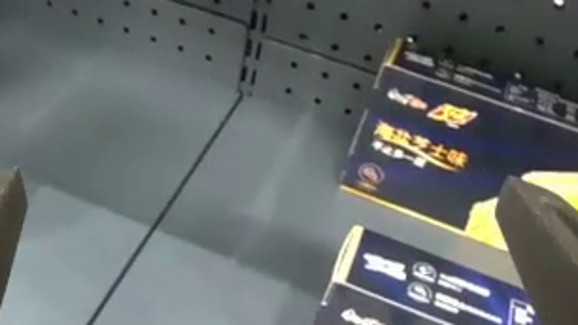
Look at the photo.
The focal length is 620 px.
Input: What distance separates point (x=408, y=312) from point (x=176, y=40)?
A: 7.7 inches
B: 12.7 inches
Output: B
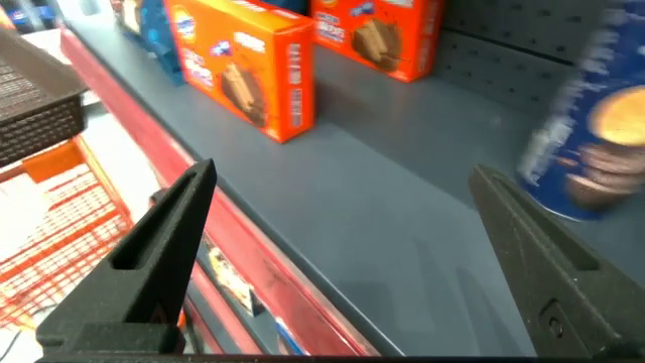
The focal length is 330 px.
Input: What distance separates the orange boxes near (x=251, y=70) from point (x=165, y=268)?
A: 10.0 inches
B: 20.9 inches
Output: A
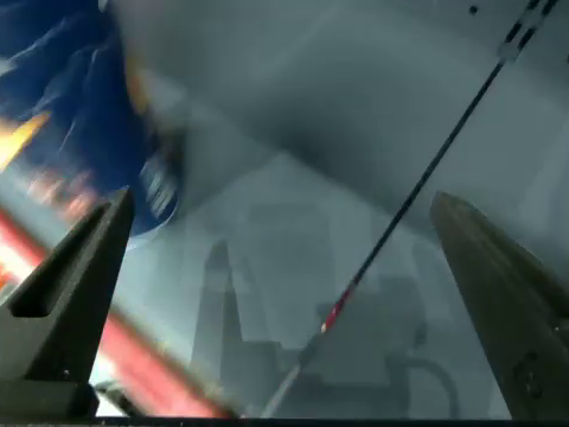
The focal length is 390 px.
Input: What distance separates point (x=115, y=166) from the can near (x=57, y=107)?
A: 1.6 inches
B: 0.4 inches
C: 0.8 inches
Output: A
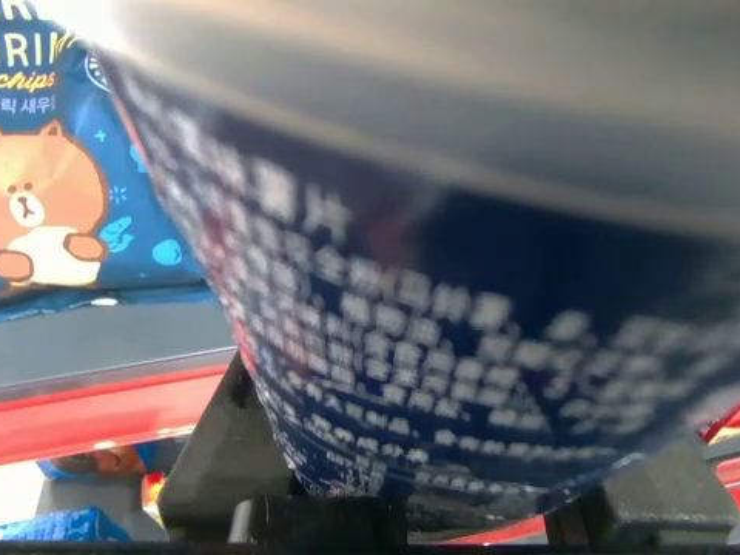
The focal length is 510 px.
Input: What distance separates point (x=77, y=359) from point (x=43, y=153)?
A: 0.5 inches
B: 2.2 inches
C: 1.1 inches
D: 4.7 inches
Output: D
